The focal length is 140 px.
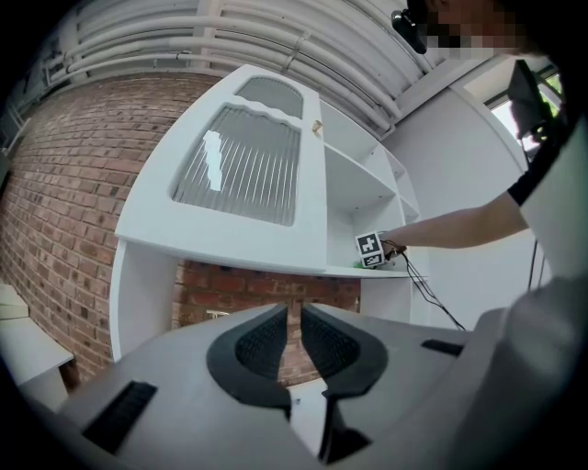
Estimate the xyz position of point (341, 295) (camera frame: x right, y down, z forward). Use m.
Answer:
(0.229, 0.290, 0.620)

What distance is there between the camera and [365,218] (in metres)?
0.614

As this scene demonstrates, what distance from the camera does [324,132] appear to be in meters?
0.563

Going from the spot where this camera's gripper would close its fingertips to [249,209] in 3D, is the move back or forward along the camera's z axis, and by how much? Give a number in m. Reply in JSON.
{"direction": "forward", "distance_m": 0.080}

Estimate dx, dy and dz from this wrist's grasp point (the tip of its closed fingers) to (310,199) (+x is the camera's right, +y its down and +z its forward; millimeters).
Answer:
(20, -115, 123)

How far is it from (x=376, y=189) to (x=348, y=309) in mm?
574

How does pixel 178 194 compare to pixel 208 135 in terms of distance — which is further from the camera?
pixel 208 135

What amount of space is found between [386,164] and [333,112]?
0.336 m

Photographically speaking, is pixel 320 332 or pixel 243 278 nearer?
pixel 320 332

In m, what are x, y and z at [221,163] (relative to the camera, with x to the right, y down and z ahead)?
(-0.112, -0.112, 0.188)

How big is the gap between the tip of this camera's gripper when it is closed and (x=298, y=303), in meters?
0.463

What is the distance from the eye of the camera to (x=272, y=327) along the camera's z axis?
0.275 feet

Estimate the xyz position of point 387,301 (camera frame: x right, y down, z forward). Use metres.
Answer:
(0.364, 0.259, 0.451)

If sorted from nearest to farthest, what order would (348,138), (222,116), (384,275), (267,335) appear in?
(267,335), (222,116), (384,275), (348,138)

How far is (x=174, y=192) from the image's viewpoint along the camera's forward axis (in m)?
0.145

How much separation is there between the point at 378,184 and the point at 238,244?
0.515m

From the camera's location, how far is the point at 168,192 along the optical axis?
5.47 inches

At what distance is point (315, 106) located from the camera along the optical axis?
0.344m

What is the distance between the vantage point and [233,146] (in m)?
0.204

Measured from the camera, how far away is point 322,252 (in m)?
0.216

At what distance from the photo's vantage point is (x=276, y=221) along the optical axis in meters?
0.201

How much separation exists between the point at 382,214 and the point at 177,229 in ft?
2.146

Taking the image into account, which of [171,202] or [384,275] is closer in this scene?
[171,202]

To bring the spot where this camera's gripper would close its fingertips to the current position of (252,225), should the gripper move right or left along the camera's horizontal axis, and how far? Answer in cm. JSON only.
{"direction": "left", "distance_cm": 6.3}

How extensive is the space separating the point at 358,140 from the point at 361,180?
12.89 inches

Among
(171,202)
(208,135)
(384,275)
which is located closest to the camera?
(171,202)

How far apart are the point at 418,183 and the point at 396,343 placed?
138.7cm
